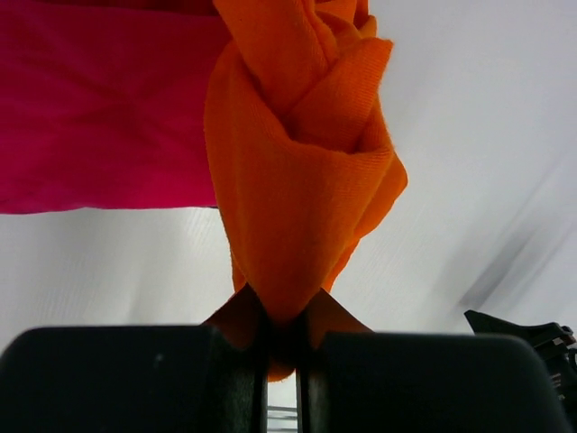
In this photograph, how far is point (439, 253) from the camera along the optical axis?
19.60 inches

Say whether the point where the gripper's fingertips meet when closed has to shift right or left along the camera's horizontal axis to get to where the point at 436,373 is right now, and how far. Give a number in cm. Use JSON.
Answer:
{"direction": "right", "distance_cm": 1.7}

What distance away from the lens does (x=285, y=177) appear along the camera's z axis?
0.092 meters

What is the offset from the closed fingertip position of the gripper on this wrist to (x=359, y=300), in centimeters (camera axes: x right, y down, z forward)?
(10.1, 9.7, 34.6)

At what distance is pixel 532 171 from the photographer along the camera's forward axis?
0.478 meters

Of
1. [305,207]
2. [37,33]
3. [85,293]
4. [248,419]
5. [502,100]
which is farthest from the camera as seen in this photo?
[502,100]

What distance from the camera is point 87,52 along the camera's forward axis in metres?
0.187

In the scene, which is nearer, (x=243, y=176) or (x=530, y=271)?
(x=243, y=176)

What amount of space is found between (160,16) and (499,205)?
479mm

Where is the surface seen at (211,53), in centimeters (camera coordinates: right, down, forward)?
(-4.5, -9.6, 20.4)

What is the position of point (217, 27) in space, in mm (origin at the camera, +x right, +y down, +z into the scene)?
(-40, -107, 197)

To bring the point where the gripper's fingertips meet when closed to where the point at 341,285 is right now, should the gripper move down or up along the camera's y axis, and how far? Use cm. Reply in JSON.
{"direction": "down", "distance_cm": 7.1}

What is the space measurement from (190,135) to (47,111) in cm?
8.1

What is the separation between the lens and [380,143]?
101mm

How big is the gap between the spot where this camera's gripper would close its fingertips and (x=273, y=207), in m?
0.059

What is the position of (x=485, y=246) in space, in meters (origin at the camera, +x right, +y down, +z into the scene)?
(0.290, 0.042, 0.520)

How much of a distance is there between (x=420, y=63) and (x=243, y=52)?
32.0cm

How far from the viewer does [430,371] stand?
3.2 centimetres

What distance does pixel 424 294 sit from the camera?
53.0 centimetres

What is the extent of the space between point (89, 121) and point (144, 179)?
4.8cm

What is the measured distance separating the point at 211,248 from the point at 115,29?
0.245 m

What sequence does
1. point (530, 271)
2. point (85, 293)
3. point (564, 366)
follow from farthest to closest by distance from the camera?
point (530, 271) > point (564, 366) > point (85, 293)

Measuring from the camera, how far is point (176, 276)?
1.292 feet

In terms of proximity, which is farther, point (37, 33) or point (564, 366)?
point (564, 366)

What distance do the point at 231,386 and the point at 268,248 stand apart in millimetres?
51

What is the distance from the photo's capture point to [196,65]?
0.206 meters

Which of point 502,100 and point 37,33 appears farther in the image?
point 502,100
